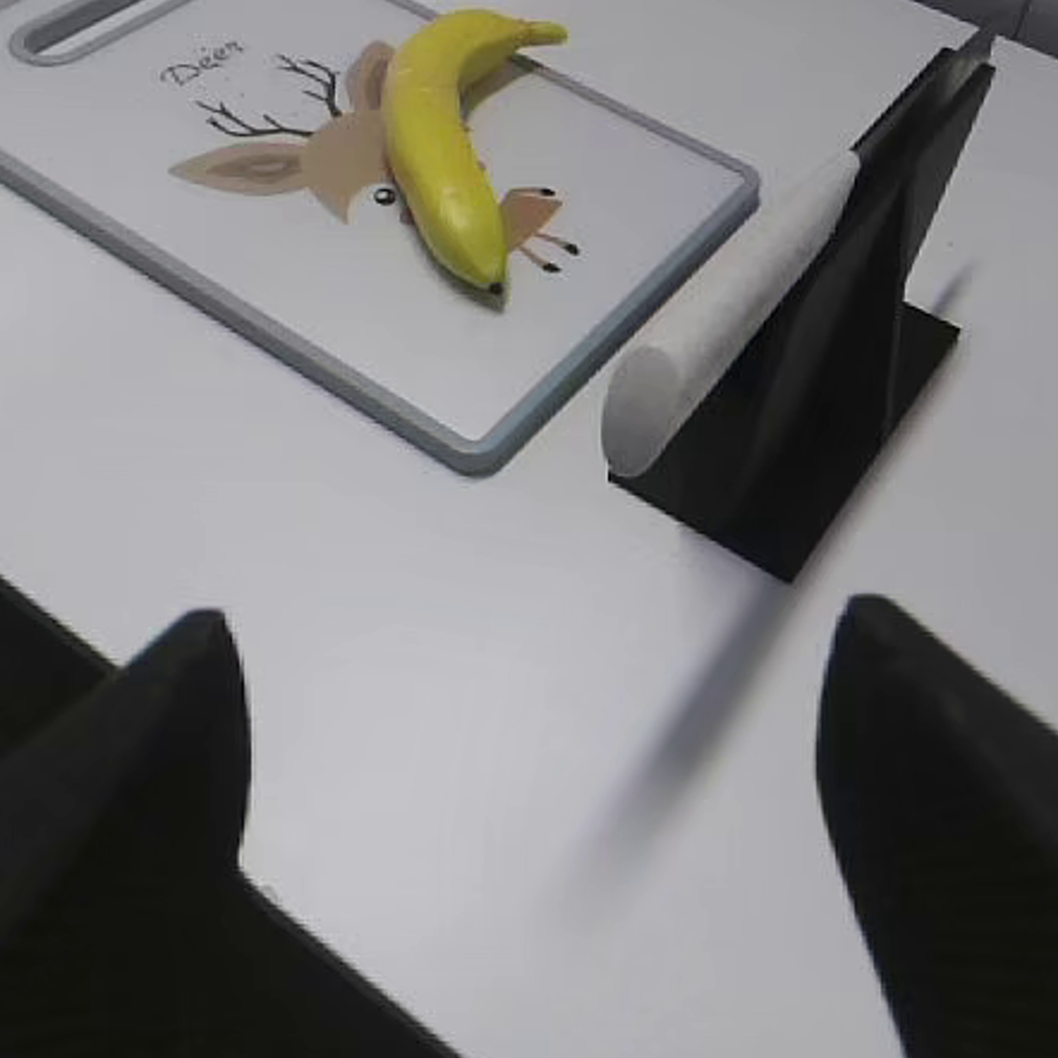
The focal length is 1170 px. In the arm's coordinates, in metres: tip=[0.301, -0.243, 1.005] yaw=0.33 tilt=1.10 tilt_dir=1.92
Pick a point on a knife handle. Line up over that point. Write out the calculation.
Knife handle: pixel (731, 314)
Spot straight below the gripper: below the image
Error right in the image ≈ 0.047 m
Error up in the image ≈ 0.149 m
Image right, in the arm's axes = (cos(yaw), sin(yaw)) = (cos(0.33), sin(0.33)) = (0.946, 0.324)
Image up, in the arm's axes = (-sin(yaw), cos(yaw)) = (-0.324, 0.946)
Move = error right × image right + error up × image up = 0.047 × (0.946, 0.324) + 0.149 × (-0.324, 0.946) = (-0.004, 0.156) m
New position = tip + move = (0.301, -0.243) + (-0.004, 0.156) = (0.297, -0.087) m
Length of the move = √((-0.004)² + 0.156²) = 0.156 m
Lined up before the move (within 0.02 m)? 0.156 ≥ 0.02, so no
